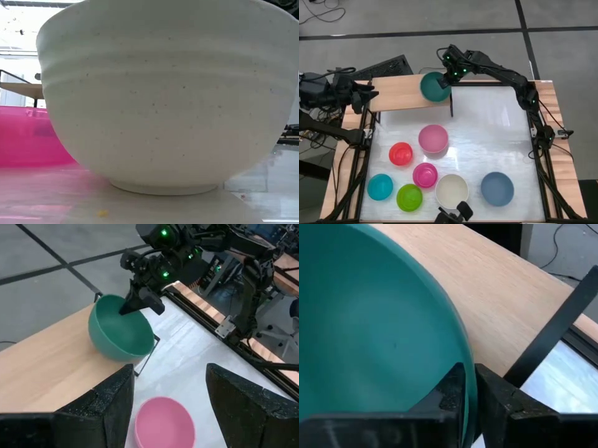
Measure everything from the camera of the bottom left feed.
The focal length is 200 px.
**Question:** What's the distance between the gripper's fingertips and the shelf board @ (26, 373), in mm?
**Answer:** It's 328 mm.

